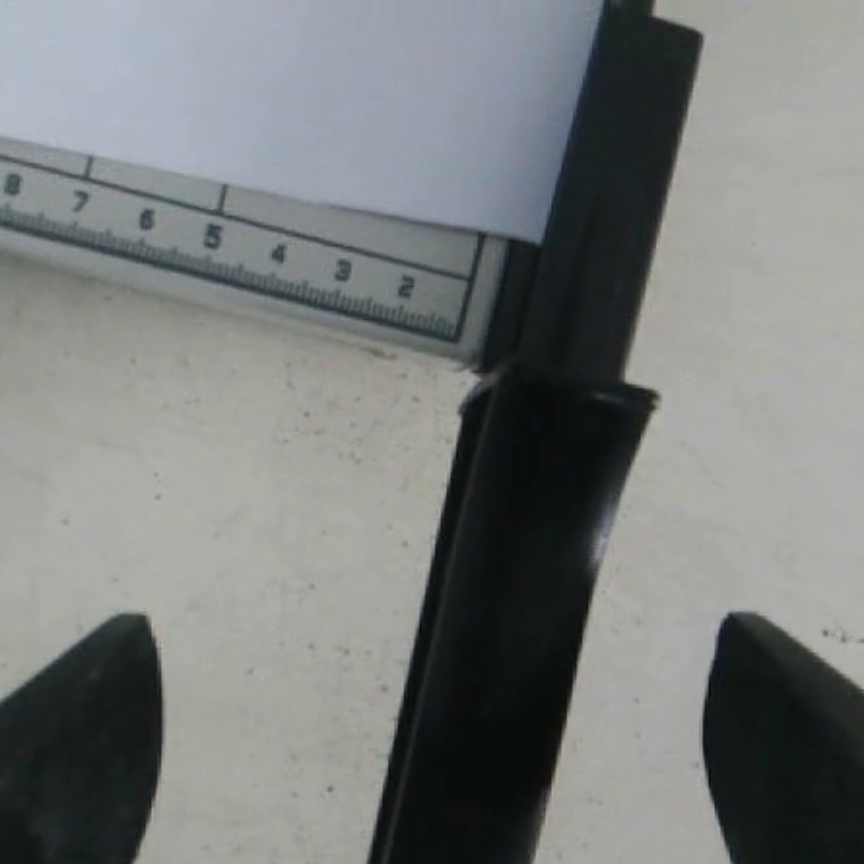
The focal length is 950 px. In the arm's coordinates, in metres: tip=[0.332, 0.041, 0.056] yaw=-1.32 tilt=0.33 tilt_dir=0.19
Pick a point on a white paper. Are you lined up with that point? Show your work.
White paper: at (410, 107)
Where the gripper would land: (439, 680)
Gap right in the image ≈ -0.005 m
Gap up in the image ≈ 0.080 m
Image right, in the arm's axes = (cos(yaw), sin(yaw)) = (cos(-1.32), sin(-1.32)) = (0.248, -0.969)
Image up, in the arm's axes = (-sin(yaw), cos(yaw)) = (0.969, 0.248)
Move = gap right × image right + gap up × image up = -0.005 × (0.248, -0.969) + 0.080 × (0.969, 0.248) = (0.076, 0.025) m
Goal = tip + move = (0.332, 0.041) + (0.076, 0.025) = (0.408, 0.066) m
Length of the move = √(0.076² + 0.025²) = 0.080 m
Lined up (within 0.02 m)? 0.080 ≥ 0.02, so no
